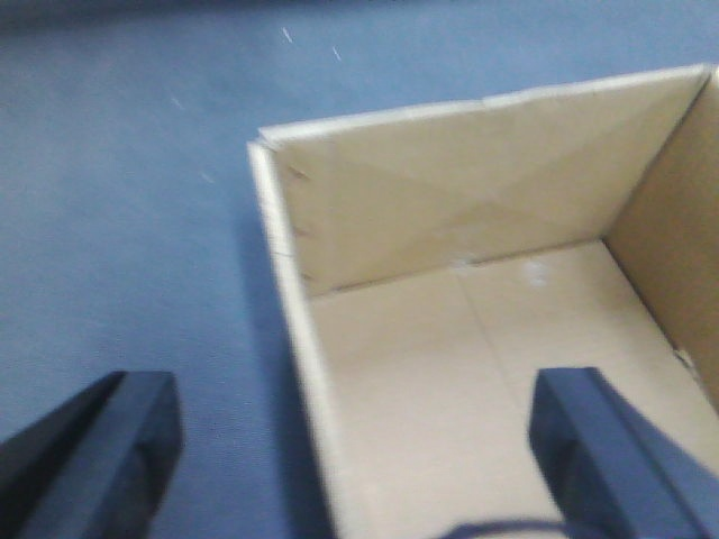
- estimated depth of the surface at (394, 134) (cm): 34.9
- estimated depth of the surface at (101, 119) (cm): 63.7
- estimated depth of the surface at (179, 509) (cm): 39.8
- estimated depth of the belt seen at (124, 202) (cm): 56.8
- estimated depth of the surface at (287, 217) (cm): 36.5
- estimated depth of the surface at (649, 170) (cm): 44.5
